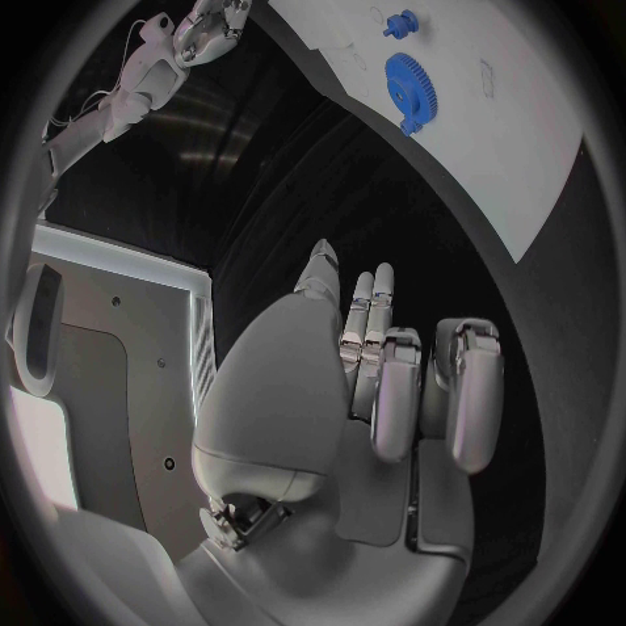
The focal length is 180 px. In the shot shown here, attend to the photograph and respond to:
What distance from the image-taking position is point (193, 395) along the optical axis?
3.840 ft

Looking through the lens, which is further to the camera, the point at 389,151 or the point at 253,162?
the point at 253,162

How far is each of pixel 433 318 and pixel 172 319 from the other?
1.724 meters

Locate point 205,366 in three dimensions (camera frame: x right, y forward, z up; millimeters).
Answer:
(-885, 1307, -353)

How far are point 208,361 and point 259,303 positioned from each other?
32.99 inches

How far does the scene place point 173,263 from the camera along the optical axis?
143.3cm

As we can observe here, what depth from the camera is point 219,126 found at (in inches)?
28.63

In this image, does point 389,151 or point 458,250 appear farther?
point 389,151

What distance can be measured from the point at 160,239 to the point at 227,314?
919mm

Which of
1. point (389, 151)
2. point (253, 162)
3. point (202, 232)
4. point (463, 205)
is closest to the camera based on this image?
point (463, 205)

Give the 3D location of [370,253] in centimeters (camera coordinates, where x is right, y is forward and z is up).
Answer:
(15.7, 46.7, 12.9)

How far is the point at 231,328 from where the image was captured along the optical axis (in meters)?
1.111

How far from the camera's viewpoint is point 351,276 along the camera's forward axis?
0.508 m

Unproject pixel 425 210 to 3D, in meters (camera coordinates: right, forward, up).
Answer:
(0.271, 0.357, 0.199)

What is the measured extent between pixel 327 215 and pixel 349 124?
1.197 ft

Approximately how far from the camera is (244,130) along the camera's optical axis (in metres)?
0.791

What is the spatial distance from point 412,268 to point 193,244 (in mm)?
1713

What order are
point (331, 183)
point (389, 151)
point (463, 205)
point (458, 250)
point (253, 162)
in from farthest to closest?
point (253, 162)
point (331, 183)
point (389, 151)
point (458, 250)
point (463, 205)

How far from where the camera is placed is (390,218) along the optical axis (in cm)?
42.8

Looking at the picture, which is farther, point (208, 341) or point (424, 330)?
point (208, 341)

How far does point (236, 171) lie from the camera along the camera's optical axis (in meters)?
0.990

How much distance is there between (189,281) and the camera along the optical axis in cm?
148.4

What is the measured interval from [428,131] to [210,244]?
1719 mm
